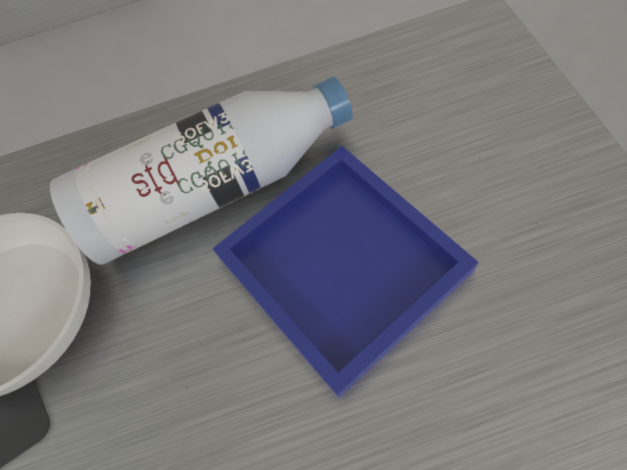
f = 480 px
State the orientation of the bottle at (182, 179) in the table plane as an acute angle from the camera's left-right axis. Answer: 27°.
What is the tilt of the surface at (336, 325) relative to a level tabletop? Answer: 0°.
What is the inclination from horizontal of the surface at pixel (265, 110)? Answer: 27°.
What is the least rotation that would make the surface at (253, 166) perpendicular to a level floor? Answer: 22°.
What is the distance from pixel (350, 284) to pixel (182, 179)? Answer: 11.3 cm.
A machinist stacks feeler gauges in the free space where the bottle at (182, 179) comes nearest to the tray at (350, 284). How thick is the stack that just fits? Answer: 0.7 cm.
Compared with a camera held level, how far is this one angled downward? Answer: 63°.
